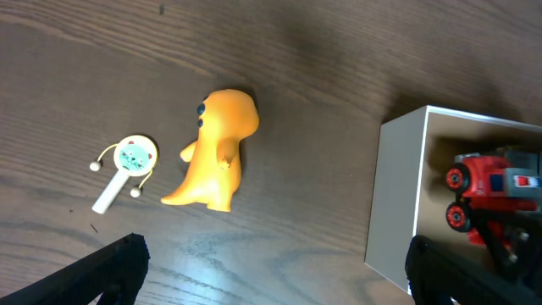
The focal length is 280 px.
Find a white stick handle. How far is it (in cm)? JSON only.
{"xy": [117, 182], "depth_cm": 32.8}
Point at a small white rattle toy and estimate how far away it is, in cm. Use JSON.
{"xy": [136, 151], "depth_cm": 33.6}
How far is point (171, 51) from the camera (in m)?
0.36
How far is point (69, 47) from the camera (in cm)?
34.9
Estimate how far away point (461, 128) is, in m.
0.32
